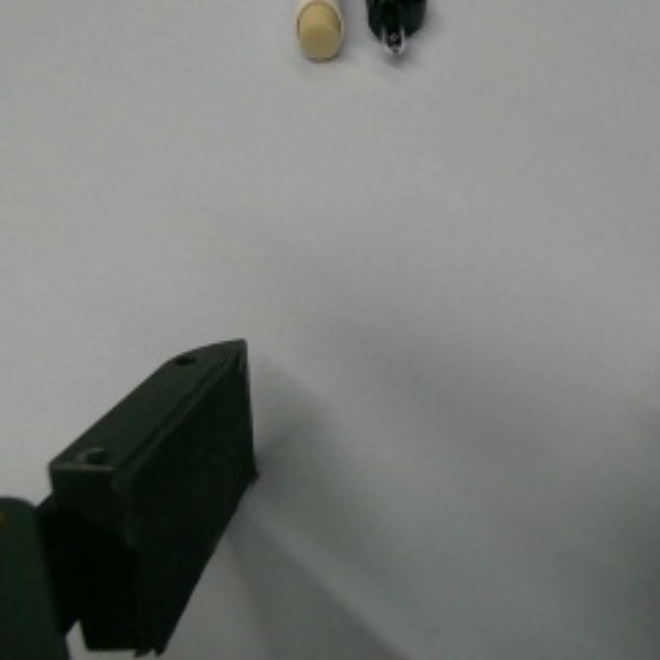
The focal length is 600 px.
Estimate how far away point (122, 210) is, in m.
0.13
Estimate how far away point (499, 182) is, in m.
0.13
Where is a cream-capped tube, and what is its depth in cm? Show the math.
Location: (320, 39)
Endpoints: (298, 30), (342, 30)
Apparent span = 342 - 298 = 44 px
Physical span ≈ 1.1 cm
Depth = focal length · physical span / apparent span = 600 · 1.1 / 44 = 15.0 cm
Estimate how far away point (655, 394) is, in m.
0.11
